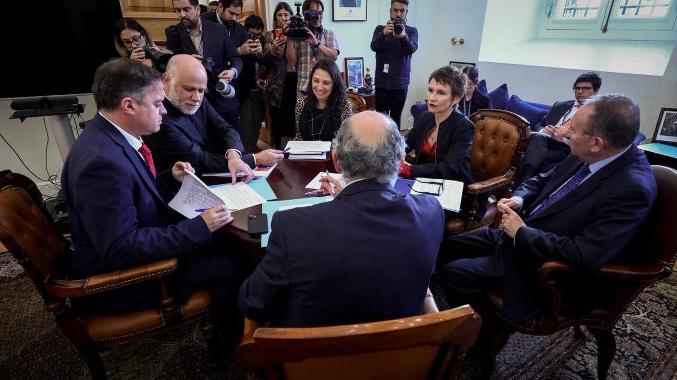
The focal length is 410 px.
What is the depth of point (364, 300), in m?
1.15
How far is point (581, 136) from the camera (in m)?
1.67
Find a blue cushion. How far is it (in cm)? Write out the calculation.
Position in the image: (525, 109)
Edges: (508, 101), (542, 117)
Span in the image = sqrt((542 - 508)**2 + (117 - 101)**2) = 38 px
True span ~ 38.2 cm
Distance from the camera = focal length * true span / span in the image = 410 * 38.2 / 38 = 412.2 cm
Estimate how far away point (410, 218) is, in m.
1.20
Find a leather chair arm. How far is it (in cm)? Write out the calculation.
Position in the image: (109, 280)
Edges: (48, 291), (175, 266)
Span in the image = sqrt((175 - 48)**2 + (291 - 266)**2) = 129 px
True span ~ 45.3 cm
Distance from the camera = focal length * true span / span in the image = 410 * 45.3 / 129 = 144.0 cm
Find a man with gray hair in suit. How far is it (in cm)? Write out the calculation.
Position in the image: (351, 241)
Edges: (291, 326), (403, 141)
Span in the image = sqrt((403 - 291)**2 + (326 - 141)**2) = 216 px
True span ~ 61.7 cm
Distance from the camera = focal length * true span / span in the image = 410 * 61.7 / 216 = 117.1 cm
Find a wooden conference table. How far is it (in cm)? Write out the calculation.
Position in the image: (282, 189)
Edges: (228, 236), (328, 153)
Span in the image = sqrt((328 - 228)**2 + (236 - 153)**2) = 130 px
True span ~ 63.6 cm
Distance from the camera = focal length * true span / span in the image = 410 * 63.6 / 130 = 200.6 cm
